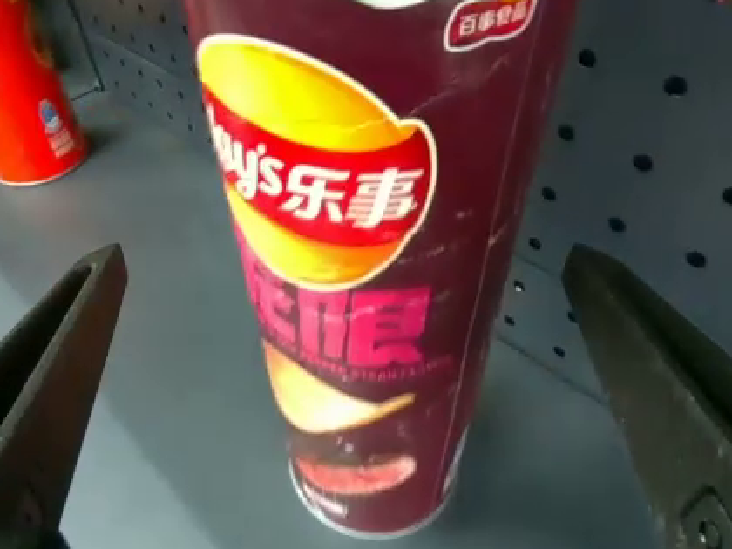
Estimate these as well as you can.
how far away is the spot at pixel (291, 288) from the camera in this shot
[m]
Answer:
0.115 m.
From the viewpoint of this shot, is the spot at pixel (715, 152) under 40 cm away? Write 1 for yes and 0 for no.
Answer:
1
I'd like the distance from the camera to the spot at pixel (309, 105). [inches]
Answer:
3.2 in.
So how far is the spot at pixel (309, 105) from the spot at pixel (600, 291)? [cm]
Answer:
6.5 cm.
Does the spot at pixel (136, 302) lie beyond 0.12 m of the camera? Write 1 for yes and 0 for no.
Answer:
1
